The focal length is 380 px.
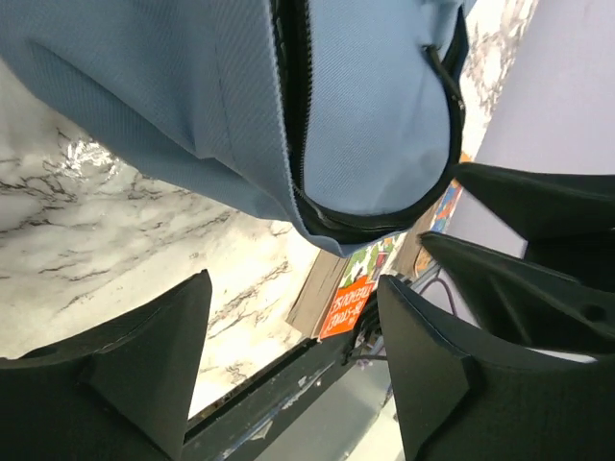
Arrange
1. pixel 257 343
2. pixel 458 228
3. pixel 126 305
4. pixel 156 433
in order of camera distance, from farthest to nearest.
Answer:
pixel 458 228
pixel 257 343
pixel 126 305
pixel 156 433

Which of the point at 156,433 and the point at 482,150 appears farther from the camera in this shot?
the point at 482,150

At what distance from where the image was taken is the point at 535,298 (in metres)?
0.184

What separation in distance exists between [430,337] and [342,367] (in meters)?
0.517

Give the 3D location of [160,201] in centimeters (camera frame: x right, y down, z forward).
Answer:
(-7.4, -1.7, 18.6)

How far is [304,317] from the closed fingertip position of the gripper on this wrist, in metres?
0.210

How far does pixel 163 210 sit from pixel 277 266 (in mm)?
127

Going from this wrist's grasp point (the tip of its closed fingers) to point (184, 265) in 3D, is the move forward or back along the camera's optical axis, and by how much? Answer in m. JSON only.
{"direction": "forward", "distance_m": 0.069}

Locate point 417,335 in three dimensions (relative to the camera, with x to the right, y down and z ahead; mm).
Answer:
(27, 26, 97)

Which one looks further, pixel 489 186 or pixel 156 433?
pixel 489 186

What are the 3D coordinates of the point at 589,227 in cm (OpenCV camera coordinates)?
(15.5, -0.4, 20.7)

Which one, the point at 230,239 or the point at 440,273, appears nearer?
the point at 230,239

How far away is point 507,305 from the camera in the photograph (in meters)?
0.201

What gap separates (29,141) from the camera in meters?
0.131

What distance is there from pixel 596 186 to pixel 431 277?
674mm

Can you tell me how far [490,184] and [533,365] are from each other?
0.173m

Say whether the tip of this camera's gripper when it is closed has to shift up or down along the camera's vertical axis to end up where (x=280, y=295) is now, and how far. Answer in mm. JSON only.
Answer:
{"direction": "down", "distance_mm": 33}

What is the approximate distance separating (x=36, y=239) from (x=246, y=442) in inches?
13.05

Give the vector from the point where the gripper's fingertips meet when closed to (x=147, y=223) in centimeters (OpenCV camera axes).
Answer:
(-7.4, -2.5, 3.6)

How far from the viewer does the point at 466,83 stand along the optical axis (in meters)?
0.497

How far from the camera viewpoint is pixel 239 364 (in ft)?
1.044

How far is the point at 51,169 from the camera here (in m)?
0.140

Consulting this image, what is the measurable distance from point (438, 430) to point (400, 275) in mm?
546

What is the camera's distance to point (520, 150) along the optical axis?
28.37 inches

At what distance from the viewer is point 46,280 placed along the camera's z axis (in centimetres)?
15.6

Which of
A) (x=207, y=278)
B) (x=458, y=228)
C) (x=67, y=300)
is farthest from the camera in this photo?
(x=458, y=228)

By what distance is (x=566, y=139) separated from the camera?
0.678 metres
